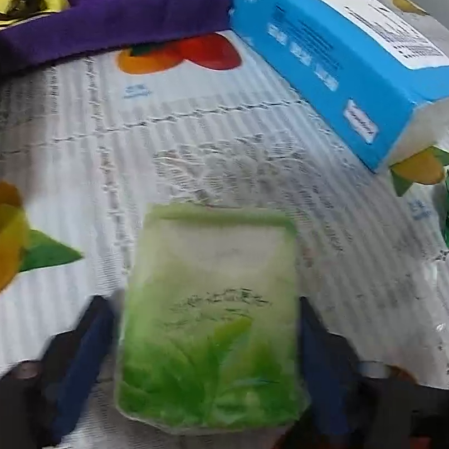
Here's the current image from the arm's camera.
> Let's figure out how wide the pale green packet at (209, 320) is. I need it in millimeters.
I'd say 57 millimeters.
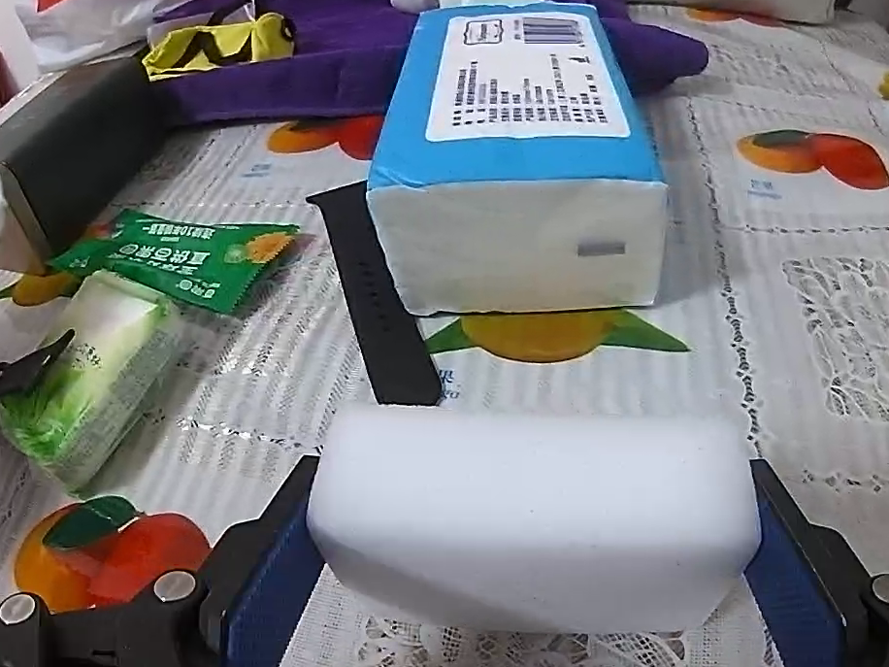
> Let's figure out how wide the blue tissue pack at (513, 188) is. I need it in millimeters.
I'd say 86 millimeters.
